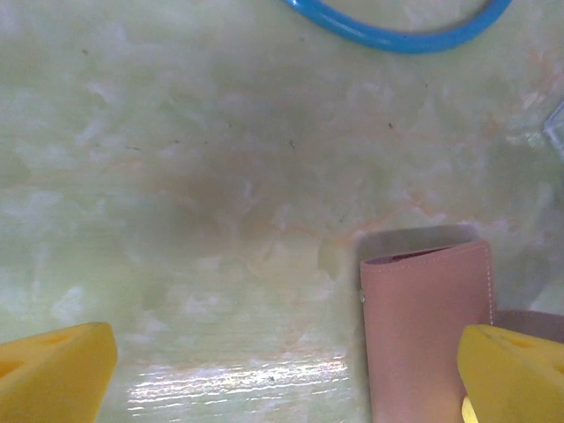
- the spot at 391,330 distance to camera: 0.160m
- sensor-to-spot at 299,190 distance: 0.160m
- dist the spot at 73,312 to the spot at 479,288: 0.188m
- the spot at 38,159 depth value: 0.130m
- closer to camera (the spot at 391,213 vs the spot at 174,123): the spot at 174,123
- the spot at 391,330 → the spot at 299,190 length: 0.078m
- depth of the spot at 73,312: 0.135m
